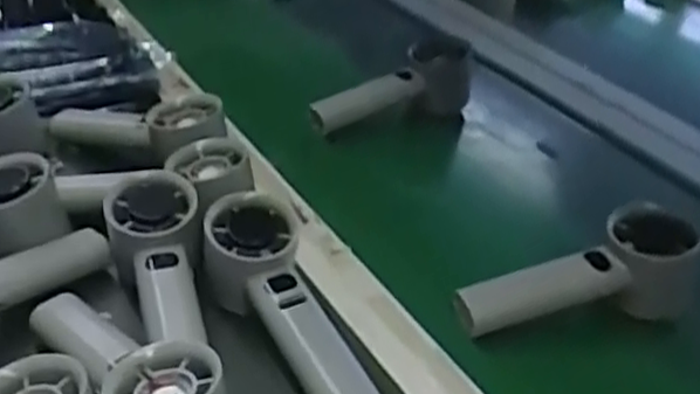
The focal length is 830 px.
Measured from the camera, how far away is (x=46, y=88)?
0.69 m

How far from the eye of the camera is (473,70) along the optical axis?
2.564 ft

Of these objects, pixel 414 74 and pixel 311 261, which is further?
pixel 414 74

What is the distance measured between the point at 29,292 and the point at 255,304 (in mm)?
140

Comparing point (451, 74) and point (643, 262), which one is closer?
point (643, 262)

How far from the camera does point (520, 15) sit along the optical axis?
119.8cm

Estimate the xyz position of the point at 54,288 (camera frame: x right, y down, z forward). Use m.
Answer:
(-0.183, 0.057, 0.502)

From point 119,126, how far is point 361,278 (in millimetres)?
240

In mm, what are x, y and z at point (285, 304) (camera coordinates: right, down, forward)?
(-37, 62, 475)

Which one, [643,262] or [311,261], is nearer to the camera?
[643,262]

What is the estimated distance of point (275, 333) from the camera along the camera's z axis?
47.2 centimetres

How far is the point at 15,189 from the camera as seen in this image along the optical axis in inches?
20.73

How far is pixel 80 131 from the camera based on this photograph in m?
0.66

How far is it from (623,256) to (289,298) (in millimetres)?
221

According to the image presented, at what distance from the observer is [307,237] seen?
60.4 cm

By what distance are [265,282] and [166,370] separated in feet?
0.31

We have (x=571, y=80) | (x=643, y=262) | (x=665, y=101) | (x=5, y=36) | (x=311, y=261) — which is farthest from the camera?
(x=665, y=101)

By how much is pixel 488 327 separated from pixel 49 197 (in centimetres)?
29.5

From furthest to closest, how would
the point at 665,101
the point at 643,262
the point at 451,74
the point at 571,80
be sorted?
the point at 665,101 → the point at 571,80 → the point at 451,74 → the point at 643,262

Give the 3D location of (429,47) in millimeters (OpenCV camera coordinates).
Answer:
(73, -140, 777)

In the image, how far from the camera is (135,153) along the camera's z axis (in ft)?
2.13

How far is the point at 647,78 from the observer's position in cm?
143.1

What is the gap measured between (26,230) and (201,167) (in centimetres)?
12.4
